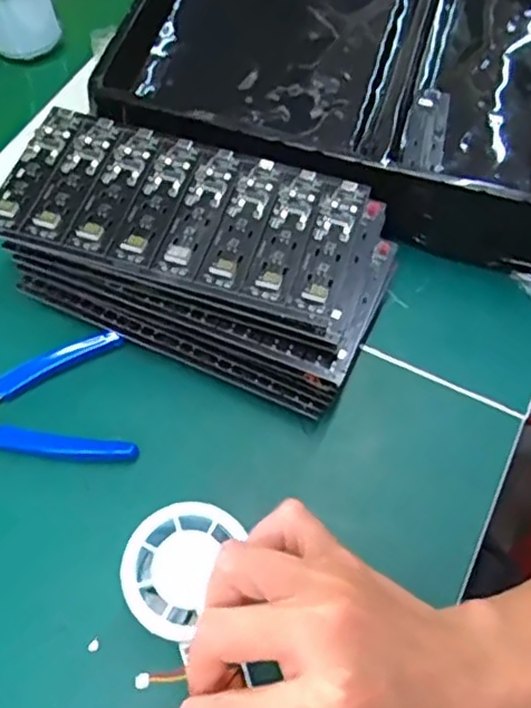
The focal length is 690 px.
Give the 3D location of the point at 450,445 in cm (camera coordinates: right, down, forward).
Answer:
(10.6, 5.3, 39.7)

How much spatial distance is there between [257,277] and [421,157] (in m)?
0.16

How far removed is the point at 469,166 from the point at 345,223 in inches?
4.87

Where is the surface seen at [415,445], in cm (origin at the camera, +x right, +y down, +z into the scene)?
(8.6, 5.3, 39.6)

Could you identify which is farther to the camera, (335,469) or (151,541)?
(335,469)

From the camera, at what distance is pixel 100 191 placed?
39.4cm

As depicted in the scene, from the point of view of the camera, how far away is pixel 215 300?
370 mm

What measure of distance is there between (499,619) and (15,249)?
30.7cm

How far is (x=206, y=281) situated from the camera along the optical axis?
36.6 centimetres

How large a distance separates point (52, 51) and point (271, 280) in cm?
32.9

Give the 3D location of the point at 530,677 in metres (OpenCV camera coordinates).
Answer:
(0.103, 0.126, 0.264)

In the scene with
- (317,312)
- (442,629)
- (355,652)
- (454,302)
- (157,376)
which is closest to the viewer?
(355,652)

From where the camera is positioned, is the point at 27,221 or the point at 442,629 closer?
the point at 442,629

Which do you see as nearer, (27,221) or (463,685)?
(463,685)

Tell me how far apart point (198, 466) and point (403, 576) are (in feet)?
0.41

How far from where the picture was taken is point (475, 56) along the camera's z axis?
49.8 cm

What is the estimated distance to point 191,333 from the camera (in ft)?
1.27

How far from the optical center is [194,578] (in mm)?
293

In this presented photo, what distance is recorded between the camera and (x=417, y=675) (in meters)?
0.24

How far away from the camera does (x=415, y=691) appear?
9.33 inches

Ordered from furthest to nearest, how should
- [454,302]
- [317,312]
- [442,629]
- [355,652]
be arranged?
1. [454,302]
2. [317,312]
3. [442,629]
4. [355,652]

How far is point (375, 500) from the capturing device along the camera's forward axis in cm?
37.9
